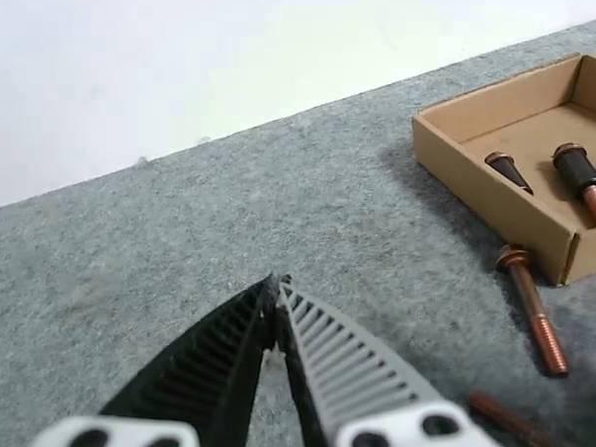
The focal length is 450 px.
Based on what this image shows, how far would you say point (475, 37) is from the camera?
0.472 meters

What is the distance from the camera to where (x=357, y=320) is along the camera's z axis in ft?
0.824

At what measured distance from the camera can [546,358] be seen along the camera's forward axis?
0.695ft

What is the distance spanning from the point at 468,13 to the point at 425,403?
471 mm

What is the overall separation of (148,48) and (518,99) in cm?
31.0

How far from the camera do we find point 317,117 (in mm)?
449

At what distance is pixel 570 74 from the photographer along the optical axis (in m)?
0.359

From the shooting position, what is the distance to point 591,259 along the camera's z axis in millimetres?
235

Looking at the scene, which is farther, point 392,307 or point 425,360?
point 392,307

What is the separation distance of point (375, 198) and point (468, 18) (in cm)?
25.3

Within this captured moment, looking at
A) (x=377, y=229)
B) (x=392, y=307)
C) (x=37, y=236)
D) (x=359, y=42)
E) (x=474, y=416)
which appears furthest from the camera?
(x=359, y=42)

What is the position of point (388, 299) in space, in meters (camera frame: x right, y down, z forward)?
(0.053, 0.044, 0.259)

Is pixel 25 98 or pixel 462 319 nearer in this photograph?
pixel 462 319

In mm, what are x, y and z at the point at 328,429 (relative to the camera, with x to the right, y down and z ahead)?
(5, 36, 78)

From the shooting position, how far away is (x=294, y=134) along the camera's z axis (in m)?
0.433

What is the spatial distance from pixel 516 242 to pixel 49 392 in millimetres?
286

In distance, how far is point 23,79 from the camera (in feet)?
1.237

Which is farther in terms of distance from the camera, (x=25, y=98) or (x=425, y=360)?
(x=25, y=98)

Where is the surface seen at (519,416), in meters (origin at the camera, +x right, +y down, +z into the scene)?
(0.097, 0.085, 0.196)

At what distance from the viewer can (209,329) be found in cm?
10.8

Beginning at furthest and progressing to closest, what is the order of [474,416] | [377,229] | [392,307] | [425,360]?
[377,229], [392,307], [425,360], [474,416]

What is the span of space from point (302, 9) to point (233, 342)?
374mm

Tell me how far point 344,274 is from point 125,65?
0.894ft
